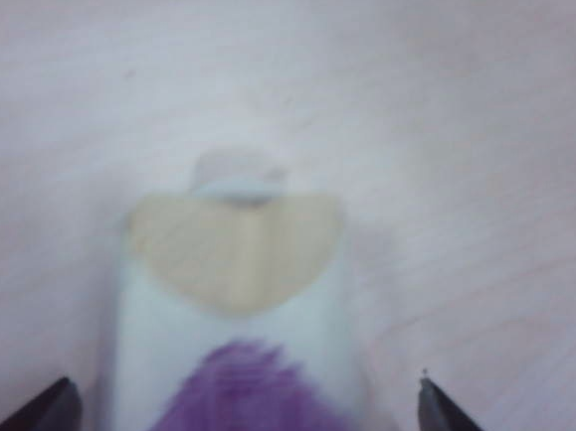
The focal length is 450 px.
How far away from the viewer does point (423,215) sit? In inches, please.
around 5.5 in
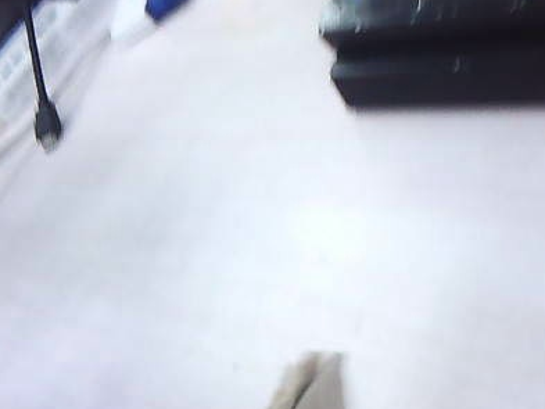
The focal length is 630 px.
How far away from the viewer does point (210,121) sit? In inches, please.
around 15.9 in
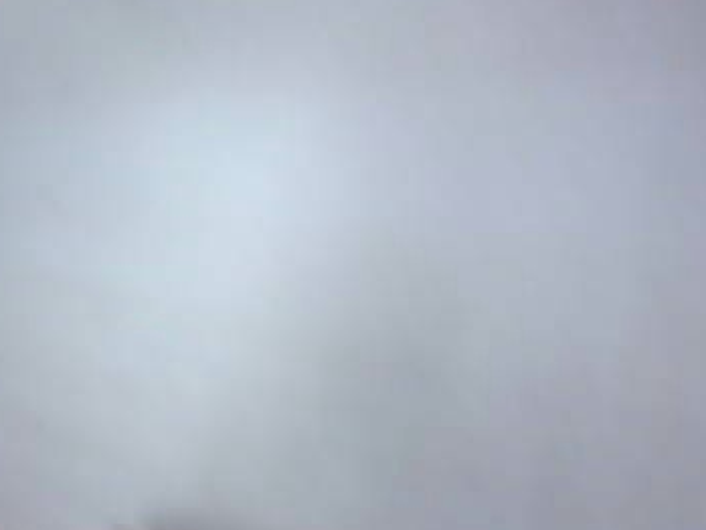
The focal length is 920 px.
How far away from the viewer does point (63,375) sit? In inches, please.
around 8.0 in
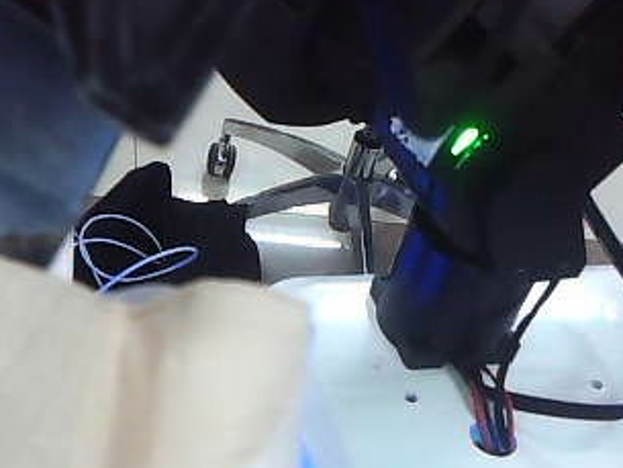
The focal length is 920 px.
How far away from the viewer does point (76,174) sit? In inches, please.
around 4.9 in
